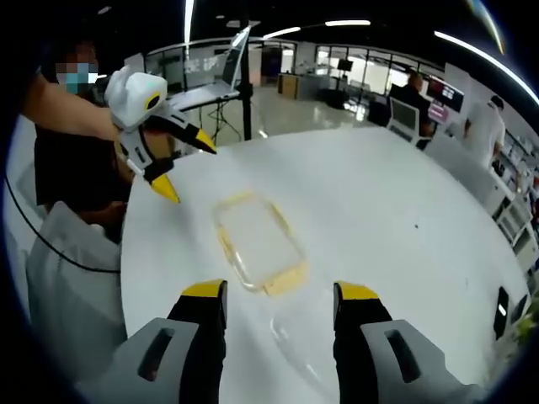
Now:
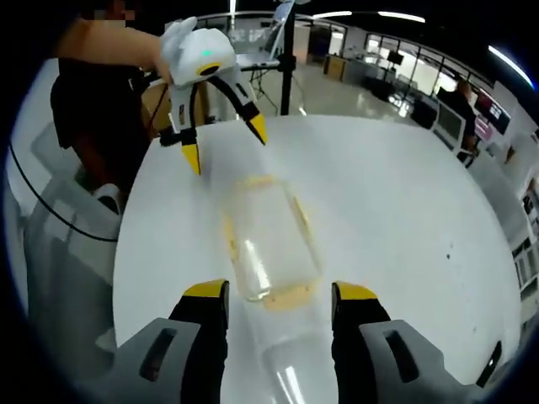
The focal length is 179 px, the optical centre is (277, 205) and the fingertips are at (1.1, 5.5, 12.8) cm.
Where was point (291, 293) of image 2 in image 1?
[283, 276]
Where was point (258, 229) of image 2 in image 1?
[244, 235]
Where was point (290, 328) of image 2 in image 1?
[289, 307]
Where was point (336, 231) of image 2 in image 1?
[311, 225]
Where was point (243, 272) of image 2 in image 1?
[239, 268]
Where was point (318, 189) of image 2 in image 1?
[289, 195]
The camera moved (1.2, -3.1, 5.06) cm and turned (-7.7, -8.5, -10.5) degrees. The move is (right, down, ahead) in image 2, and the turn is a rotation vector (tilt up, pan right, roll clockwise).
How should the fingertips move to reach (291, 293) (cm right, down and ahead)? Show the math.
In image 1: (283, 276)
Lens distortion: small
Corrected for the turn = (283, 276) rotated by (7.7, 8.5, 10.5) degrees = (298, 252)
Parallax in y = 252 - 293 = -41 px
Pixels from centre = 252 - 205 = 47 px
Depth = (focal length · move down - pixels from centre · move ahead) / parallax = (179 · (-3.1) - 47 · 5.06) / (-41) = (-554.9 - 237.82) / (-41) = -792.72 / (-41) = 19.3 cm
Right of the camera ≈ 1.6 cm
Down from the camera ≈ 10.4 cm
Offset = (right, down, depth) - fingertips = (1.6, 10.4, 19.3) - (1.1, 5.5, 12.8) = (0.5, 4.9, 6.5) cm
Between the fingers? no
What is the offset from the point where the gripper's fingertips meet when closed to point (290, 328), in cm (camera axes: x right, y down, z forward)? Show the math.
In image 1: (289, 307)
Lens distortion: too large to triangulate
Estimated depth ≈ 16.8 cm
Right of the camera ≈ 1.6 cm
Down from the camera ≈ 14.1 cm
Offset = (right, down, depth) - fingertips = (1.6, 14.1, 16.8) - (1.1, 5.5, 12.8) = (0.5, 8.6, 4.0) cm
Between the fingers? no
